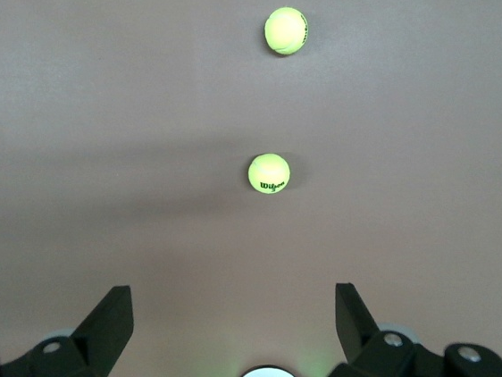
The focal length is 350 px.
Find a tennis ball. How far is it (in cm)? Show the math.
Location: (285, 26)
Edge pixels: (264, 30), (307, 30)
Apparent span = 307 − 264 = 43 px
True span ≈ 6.5 cm
Depth = focal length × true span / apparent span = 350 × 6.5 / 43 = 52.9 cm
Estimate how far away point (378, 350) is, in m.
0.10
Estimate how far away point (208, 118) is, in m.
0.60
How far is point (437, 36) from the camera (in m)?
0.56
